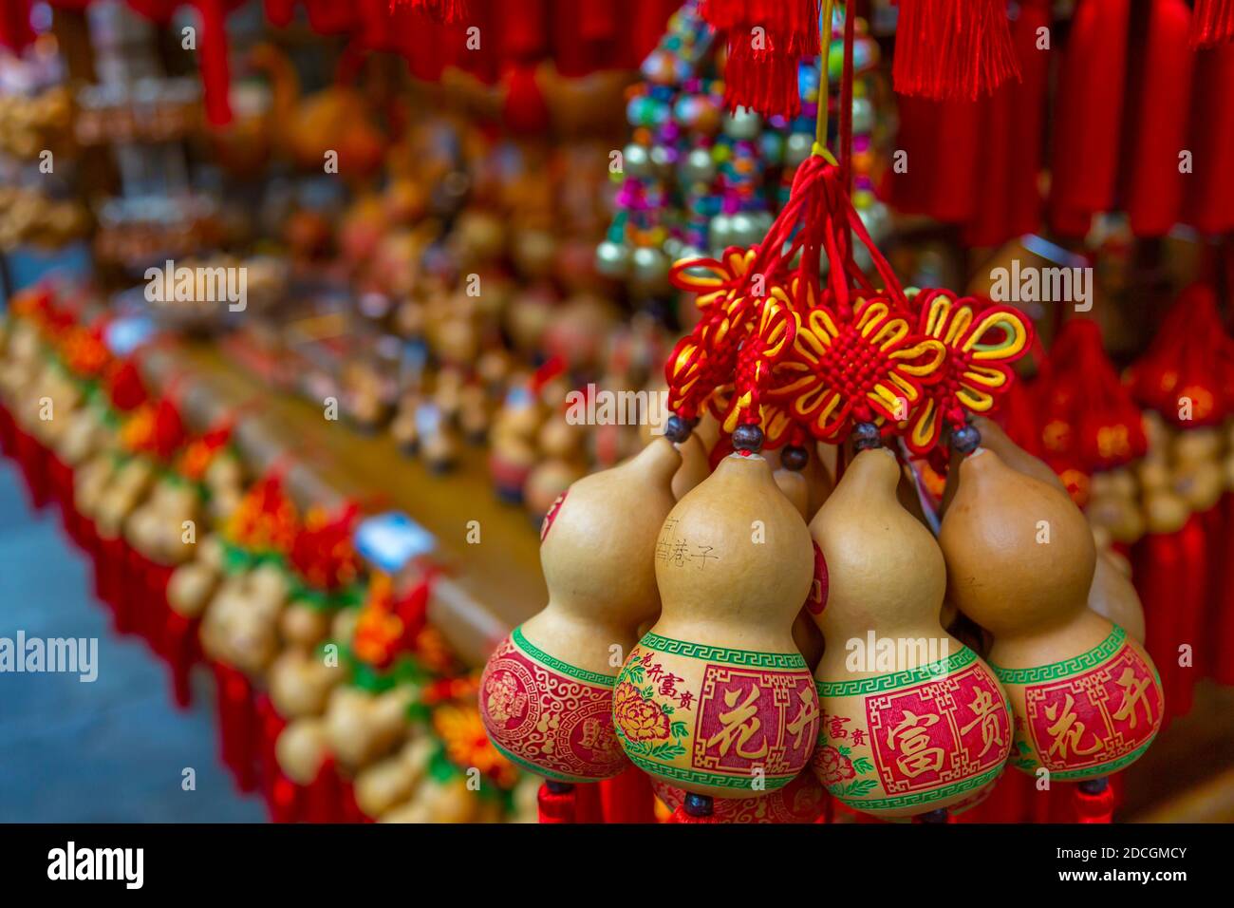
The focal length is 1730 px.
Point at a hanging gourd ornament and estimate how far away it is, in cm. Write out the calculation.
Position in the image: (895, 658)
Endpoints: (858, 428), (928, 810)
Apparent size = sqrt((928 - 858)**2 + (810 - 428)**2) = 388 px
Actual size ~ 10.4 cm
Depth = focal length * actual size / apparent size = 1730 * 10.4 / 388 = 46.4 cm
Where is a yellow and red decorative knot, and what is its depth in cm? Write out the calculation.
Position in the image: (728, 337)
Endpoints: (726, 428), (740, 249)
Apparent size = sqrt((740 - 726)**2 + (428 - 249)**2) = 180 px
Actual size ~ 4.9 cm
Depth = focal length * actual size / apparent size = 1730 * 4.9 / 180 = 47.1 cm
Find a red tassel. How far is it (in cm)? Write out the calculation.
Position in the image: (237, 724)
Endpoints: (227, 665), (246, 791)
Apparent size = sqrt((246 - 227)**2 + (791 - 665)**2) = 127 px
Actual size ~ 7.1 cm
Depth = focal length * actual size / apparent size = 1730 * 7.1 / 127 = 96.7 cm
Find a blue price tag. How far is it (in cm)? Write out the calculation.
Position in the image: (393, 540)
Endpoints: (354, 539), (436, 542)
Apparent size = sqrt((436 - 354)**2 + (542 - 539)**2) = 82 px
Actual size ~ 4.2 cm
Depth = focal length * actual size / apparent size = 1730 * 4.2 / 82 = 88.6 cm
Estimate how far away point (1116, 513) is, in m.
0.712
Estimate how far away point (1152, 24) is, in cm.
63.1
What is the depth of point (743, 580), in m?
0.454
